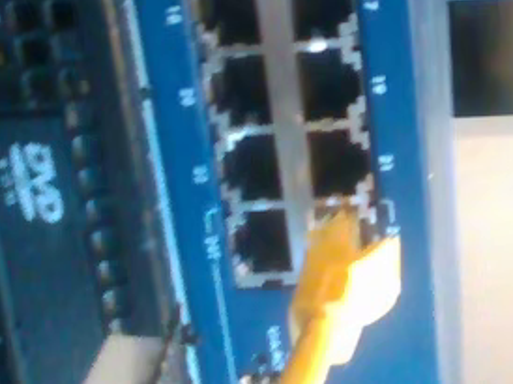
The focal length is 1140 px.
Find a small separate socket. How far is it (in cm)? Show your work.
Location: (330, 83)
Opposite edges: (327, 52), (335, 117)
Apparent span = √((335 - 327)² + (117 - 52)²) = 65 px
Actual span ≈ 1.1 cm
Distance = focal length × actual span / apparent span = 1140 × 1.1 / 65 = 19.3 cm
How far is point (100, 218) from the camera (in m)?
0.184
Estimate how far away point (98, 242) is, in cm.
18.6
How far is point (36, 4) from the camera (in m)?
0.171
